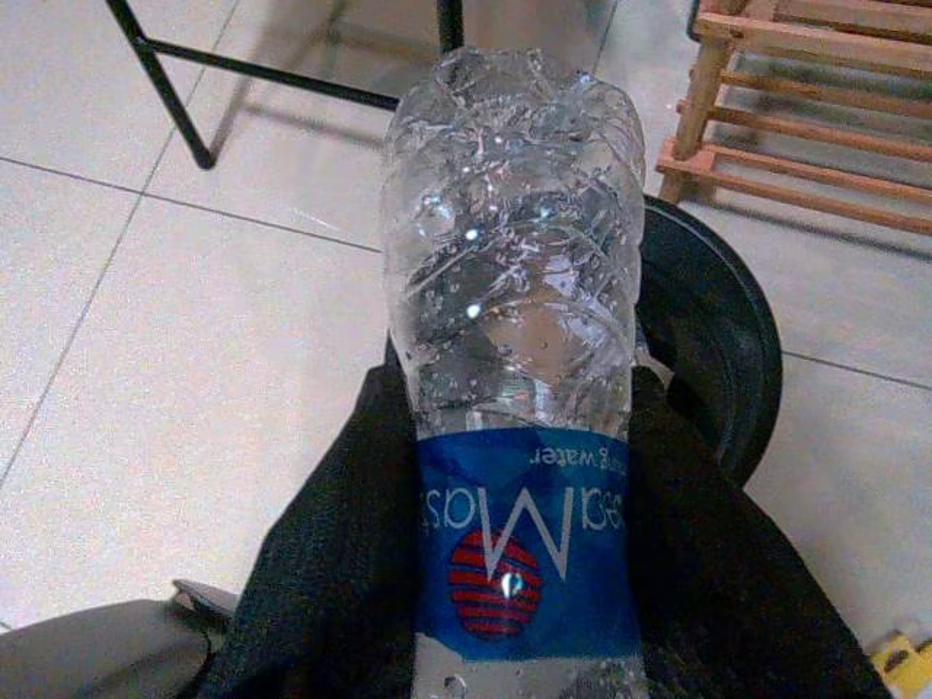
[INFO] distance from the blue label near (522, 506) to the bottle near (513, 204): 4.1 cm
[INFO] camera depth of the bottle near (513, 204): 8.2 cm
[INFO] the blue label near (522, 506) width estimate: 2.4 cm
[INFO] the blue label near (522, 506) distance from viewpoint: 6.3 cm
